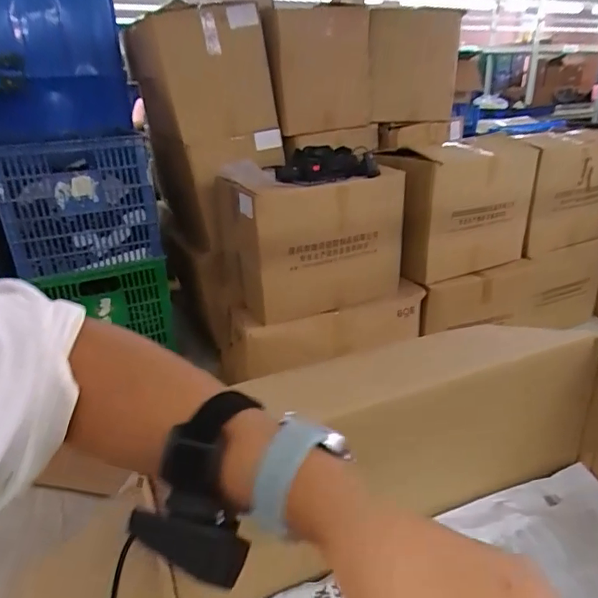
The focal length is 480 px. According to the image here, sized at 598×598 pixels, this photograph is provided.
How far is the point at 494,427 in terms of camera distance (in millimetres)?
558

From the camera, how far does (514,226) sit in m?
1.621

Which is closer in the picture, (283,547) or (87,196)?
(283,547)

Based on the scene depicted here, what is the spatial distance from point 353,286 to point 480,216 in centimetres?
48.5

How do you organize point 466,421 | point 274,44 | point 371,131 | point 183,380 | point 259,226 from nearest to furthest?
point 183,380 → point 466,421 → point 259,226 → point 274,44 → point 371,131

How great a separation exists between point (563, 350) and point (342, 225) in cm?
89.1

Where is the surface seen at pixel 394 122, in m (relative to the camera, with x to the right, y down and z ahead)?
(0.348, -0.641, 1.741)

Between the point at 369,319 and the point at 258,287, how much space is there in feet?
1.202

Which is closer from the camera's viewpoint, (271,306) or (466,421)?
(466,421)

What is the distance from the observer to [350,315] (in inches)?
58.93

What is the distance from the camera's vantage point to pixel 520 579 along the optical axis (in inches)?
8.04

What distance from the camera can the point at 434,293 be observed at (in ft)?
5.178

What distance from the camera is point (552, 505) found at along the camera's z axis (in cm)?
58.8

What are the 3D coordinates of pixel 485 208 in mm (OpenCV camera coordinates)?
(606, -295, 1557)

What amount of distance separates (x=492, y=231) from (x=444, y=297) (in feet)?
0.934

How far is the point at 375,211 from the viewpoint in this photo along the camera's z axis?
139.2 centimetres

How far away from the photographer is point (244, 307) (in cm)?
157.1

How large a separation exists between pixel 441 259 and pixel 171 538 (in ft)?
4.939

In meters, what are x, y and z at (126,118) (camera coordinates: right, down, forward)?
(-0.728, -0.761, 2.019)

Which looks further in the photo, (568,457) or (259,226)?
(259,226)

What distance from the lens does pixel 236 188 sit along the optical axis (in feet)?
4.509

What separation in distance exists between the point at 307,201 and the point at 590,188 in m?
1.087

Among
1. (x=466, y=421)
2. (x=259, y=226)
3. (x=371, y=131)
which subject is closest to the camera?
(x=466, y=421)
